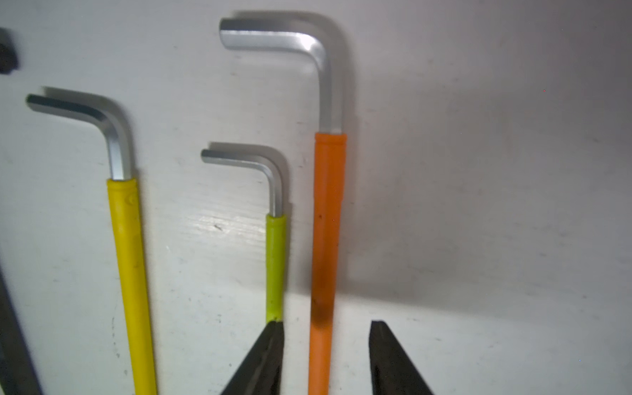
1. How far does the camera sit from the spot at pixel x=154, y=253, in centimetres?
Estimated at 11.2 cm.
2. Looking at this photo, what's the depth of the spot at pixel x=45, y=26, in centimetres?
That's 8.6 cm.
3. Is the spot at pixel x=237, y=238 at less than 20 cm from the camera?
Yep
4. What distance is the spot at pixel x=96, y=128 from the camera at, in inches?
3.8 in, roughly.
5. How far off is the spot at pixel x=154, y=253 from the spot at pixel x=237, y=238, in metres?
It's about 0.041 m.
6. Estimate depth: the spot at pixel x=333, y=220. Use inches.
3.6 in or so.
